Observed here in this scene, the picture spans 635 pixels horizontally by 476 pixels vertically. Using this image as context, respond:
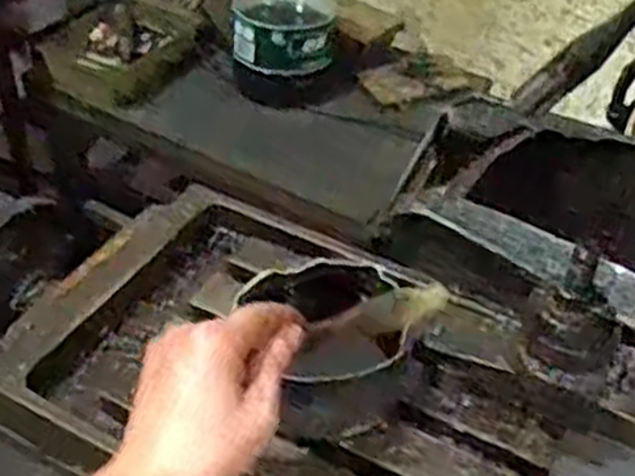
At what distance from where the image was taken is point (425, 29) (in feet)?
6.24

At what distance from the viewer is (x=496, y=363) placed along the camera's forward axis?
56.8 cm

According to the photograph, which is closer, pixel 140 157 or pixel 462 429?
pixel 462 429

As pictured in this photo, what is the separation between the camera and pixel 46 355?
2.018 feet

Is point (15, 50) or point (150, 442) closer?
point (150, 442)

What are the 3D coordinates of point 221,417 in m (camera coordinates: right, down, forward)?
(-0.043, 0.081, 0.421)

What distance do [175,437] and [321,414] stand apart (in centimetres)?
16.0

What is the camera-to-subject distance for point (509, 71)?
1832 mm

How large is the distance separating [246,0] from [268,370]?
119.9cm

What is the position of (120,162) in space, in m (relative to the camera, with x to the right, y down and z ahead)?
(-0.369, -0.142, 1.724)

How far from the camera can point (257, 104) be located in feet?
5.30

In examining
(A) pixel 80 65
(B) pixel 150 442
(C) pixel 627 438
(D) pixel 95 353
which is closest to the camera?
(B) pixel 150 442

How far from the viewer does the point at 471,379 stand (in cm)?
58.4

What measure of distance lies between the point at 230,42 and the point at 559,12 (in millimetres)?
617

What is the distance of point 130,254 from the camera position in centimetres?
68.7

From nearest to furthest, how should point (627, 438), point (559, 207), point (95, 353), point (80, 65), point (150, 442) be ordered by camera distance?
point (150, 442) < point (627, 438) < point (95, 353) < point (559, 207) < point (80, 65)

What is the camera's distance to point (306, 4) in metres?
1.56

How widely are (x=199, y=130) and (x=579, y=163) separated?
0.90m

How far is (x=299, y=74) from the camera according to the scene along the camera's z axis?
1.56m

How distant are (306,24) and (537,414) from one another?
1102 mm

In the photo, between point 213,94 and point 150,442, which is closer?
point 150,442

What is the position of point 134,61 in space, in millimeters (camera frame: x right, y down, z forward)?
(-327, -316, 1643)

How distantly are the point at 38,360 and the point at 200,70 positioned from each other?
1.09 m
